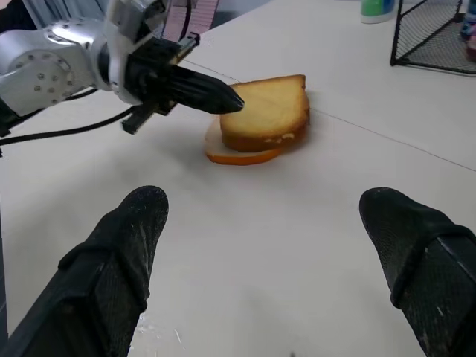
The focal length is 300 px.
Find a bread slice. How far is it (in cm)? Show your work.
Location: (271, 108)
Opposite edges: (219, 122), (309, 107)
Size in the image = sqrt((309 - 219)^2 + (122 - 107)^2) = 91 px
Real size ≈ 10.6 cm
Depth = focal length * real size / size in the image = 300 * 10.6 / 91 = 34.9 cm
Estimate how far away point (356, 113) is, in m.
0.351
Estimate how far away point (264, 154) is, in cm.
32.0
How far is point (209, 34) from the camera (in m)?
0.689
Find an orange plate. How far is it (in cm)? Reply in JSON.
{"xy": [233, 156], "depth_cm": 32.8}
